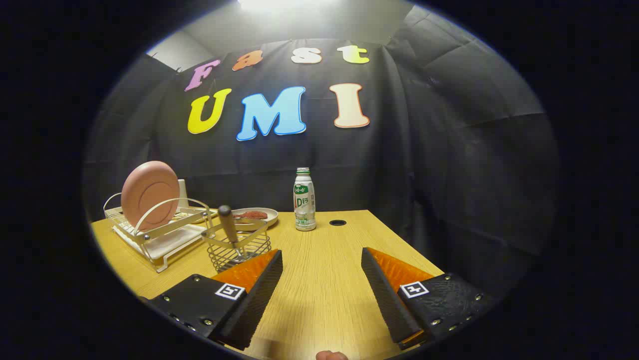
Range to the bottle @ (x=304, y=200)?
43.6 cm
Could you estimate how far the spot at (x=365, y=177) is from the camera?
69.7 cm
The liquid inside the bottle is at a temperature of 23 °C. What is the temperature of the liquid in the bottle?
23 °C
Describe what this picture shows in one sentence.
A gripper with two black and orange jaws reaches over a wooden table holding a bottle, a wire basket and a rack with a pink plate, in front of a black curtain with colourful letters on it.
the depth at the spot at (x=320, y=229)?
45.9 cm
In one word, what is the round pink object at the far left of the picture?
Plate
